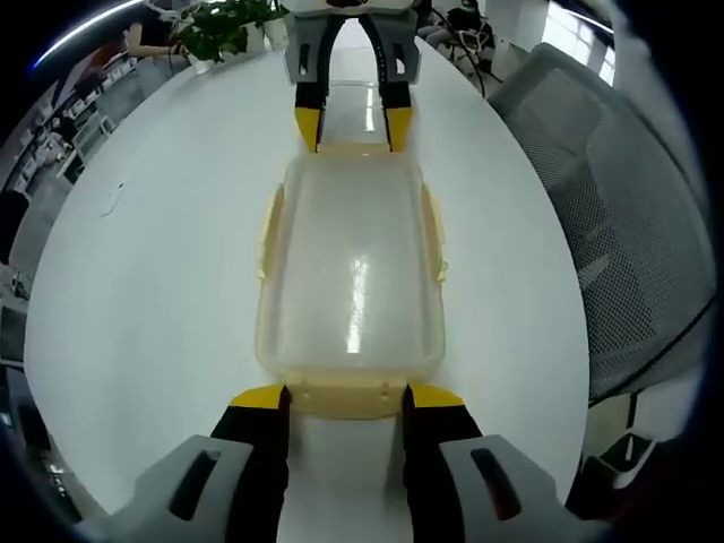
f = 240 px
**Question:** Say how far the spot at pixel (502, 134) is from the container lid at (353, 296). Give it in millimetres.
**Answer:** It comes to 276 mm.

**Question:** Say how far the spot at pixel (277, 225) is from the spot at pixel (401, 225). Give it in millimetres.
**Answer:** It comes to 82 mm.

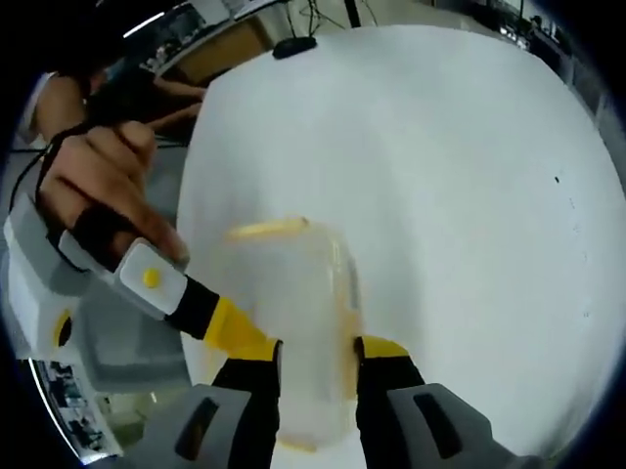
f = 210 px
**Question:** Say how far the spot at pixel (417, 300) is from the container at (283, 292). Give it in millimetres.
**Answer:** It comes to 128 mm.

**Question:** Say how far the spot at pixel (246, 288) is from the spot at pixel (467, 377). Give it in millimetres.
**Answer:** It comes to 254 mm.

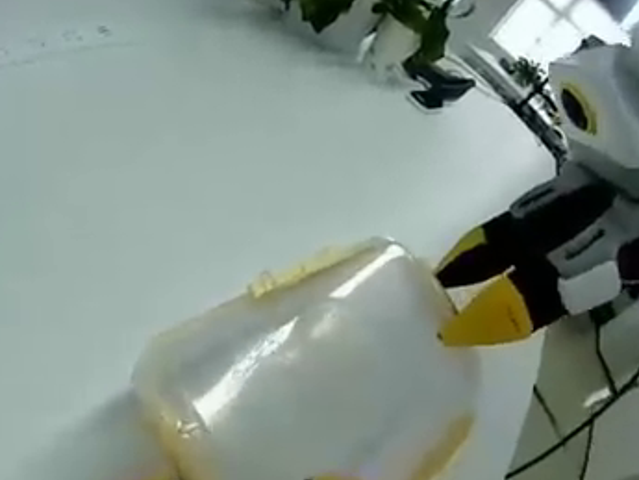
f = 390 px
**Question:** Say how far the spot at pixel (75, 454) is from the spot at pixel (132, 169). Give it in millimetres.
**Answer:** It comes to 189 mm.

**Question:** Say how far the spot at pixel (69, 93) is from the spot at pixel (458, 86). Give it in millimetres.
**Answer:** It comes to 714 mm.

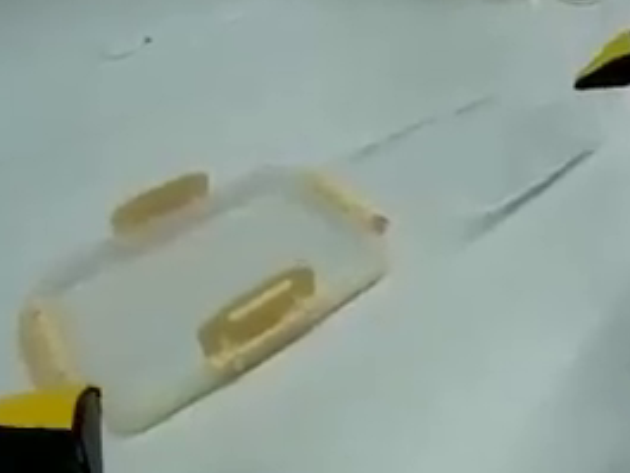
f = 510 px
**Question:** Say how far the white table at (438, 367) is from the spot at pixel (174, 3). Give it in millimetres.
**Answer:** It comes to 646 mm.

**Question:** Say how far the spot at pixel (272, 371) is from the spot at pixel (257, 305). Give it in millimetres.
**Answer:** It comes to 30 mm.

